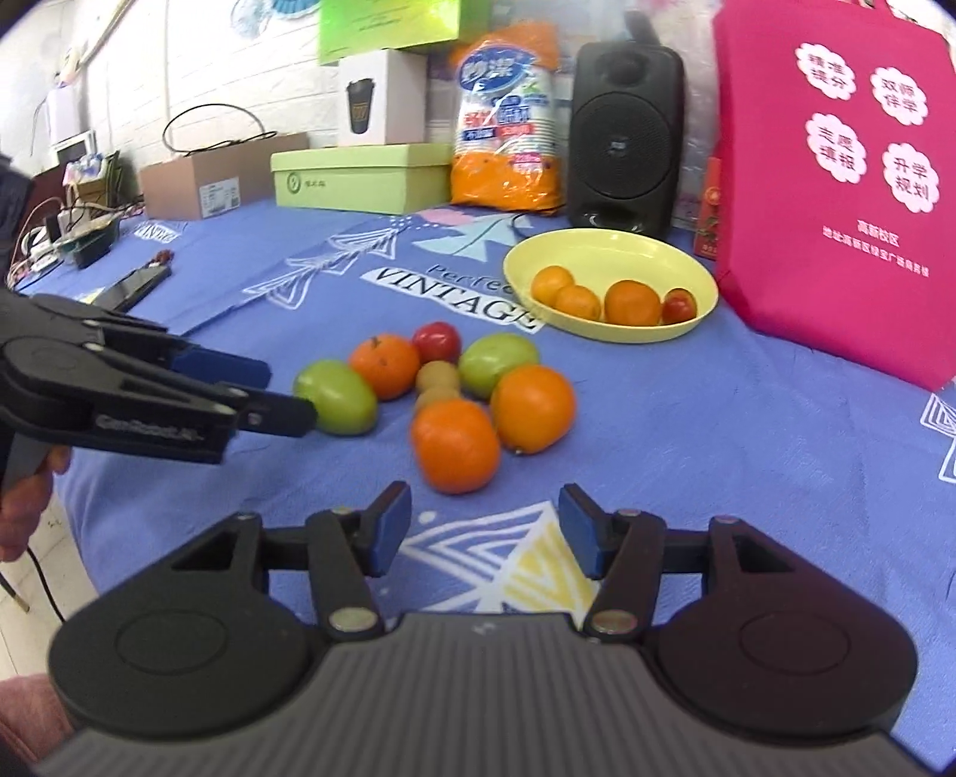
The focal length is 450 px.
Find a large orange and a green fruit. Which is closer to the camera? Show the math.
Large orange: at (456, 443), depth ≈ 17.4 cm
Green fruit: at (343, 400), depth ≈ 21.0 cm
Compare the depths: 17.4 < 21.0
Answer: large orange
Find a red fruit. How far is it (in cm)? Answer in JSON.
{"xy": [436, 341], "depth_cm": 26.2}
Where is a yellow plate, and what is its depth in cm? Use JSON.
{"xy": [598, 257], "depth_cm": 41.1}
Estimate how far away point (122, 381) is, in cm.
10.5
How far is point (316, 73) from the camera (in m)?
0.649
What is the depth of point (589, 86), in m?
0.388
